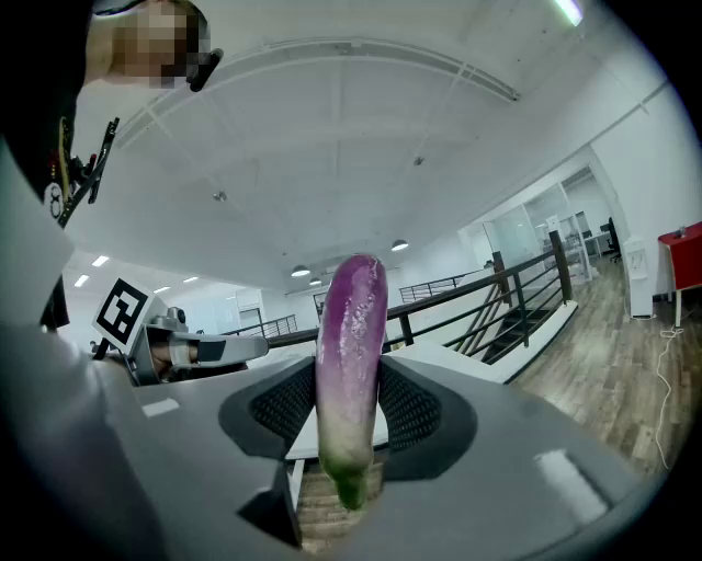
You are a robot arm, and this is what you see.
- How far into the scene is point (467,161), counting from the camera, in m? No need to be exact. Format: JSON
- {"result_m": 2.7}
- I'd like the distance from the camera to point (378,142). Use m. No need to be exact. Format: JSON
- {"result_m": 2.3}
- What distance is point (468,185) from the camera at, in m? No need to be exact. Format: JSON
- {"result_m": 3.0}
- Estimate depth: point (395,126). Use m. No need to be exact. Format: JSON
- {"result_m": 2.0}
